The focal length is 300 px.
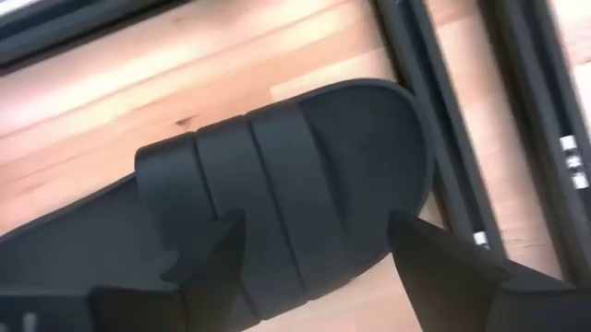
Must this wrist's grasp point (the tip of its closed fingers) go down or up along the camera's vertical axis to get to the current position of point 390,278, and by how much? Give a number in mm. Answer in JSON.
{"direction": "down", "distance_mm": 48}

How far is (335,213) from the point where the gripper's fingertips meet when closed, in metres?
0.03

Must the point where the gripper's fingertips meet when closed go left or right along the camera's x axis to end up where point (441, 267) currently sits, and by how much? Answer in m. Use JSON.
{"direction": "right", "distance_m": 0.027}

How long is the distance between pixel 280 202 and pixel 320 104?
5.8cm

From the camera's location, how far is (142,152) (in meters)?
0.13

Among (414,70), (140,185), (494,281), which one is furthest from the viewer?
(414,70)

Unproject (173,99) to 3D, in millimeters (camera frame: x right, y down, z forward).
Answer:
(-72, -42, 179)

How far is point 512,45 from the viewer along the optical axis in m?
0.15

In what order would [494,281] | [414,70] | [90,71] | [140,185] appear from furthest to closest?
[90,71], [414,70], [140,185], [494,281]

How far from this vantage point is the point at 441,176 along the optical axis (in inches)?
6.39

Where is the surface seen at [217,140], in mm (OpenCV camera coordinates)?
(-34, -12, 134)

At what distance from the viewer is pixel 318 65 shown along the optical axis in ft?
0.57

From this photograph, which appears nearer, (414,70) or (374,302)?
(414,70)

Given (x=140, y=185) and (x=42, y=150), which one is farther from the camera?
(x=42, y=150)

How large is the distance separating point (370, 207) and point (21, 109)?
21.9 cm

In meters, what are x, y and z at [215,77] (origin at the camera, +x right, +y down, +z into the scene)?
(-0.046, -0.054, 0.178)

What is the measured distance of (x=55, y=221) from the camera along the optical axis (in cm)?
16.5

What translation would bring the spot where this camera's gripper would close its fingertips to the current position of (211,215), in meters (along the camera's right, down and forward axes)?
(-0.046, 0.002, 0.022)

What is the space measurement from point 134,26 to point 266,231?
148mm

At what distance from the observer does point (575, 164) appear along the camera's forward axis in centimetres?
15.6

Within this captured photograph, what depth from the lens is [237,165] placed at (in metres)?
0.13

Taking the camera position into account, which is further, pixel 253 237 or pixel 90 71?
pixel 90 71

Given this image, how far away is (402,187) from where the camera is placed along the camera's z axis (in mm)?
159

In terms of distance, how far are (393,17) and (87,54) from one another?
0.593 feet

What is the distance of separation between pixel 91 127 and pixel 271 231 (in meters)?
0.14

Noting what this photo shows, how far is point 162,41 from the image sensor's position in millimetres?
178

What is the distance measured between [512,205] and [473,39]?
0.314ft
